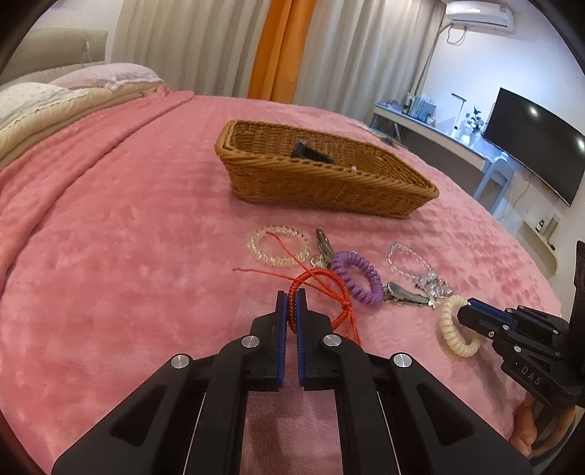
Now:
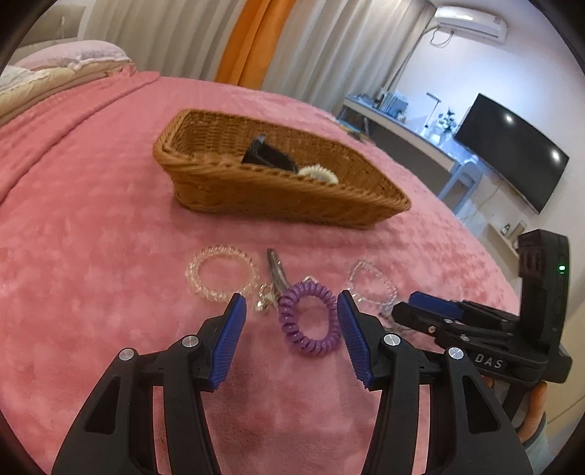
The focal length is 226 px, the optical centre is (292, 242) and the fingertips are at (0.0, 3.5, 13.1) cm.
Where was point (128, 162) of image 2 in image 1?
[183, 165]
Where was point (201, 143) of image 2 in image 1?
[249, 149]
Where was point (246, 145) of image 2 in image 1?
[290, 150]
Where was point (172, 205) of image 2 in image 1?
[230, 198]
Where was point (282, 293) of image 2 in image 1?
[330, 260]
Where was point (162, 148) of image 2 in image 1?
[223, 146]
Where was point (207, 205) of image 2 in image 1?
[262, 196]
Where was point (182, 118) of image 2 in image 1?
[232, 127]
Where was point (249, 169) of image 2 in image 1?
[298, 162]
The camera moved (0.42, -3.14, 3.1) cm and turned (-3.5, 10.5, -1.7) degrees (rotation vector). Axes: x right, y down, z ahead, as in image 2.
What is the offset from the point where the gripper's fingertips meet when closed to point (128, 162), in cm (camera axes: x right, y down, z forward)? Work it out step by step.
Same point in image 1: (183, 165)
Lens distortion: too large to triangulate
Estimated depth ≈ 21.2 cm
Right of the camera ≈ -20.3 cm
Down from the camera ≈ -9.9 cm
From the fingertips = (right, down, depth) − fingertips = (-20.3, -9.9, 21.2) − (0.0, 3.5, 13.1) = (-20.3, -13.4, 8.1) cm
Would closing now pinch that exact spot? no
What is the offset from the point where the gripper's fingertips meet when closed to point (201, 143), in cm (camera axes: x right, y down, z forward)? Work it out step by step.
Same point in image 1: (249, 149)
Lens distortion: too large to triangulate
Estimated depth ≈ 27.3 cm
Right of the camera ≈ -12.6 cm
Down from the camera ≈ -13.7 cm
From the fingertips = (right, down, depth) − fingertips = (-12.6, -13.7, 27.3) − (0.0, 3.5, 13.1) = (-12.6, -17.2, 14.2) cm
Would closing now pinch that exact spot? no
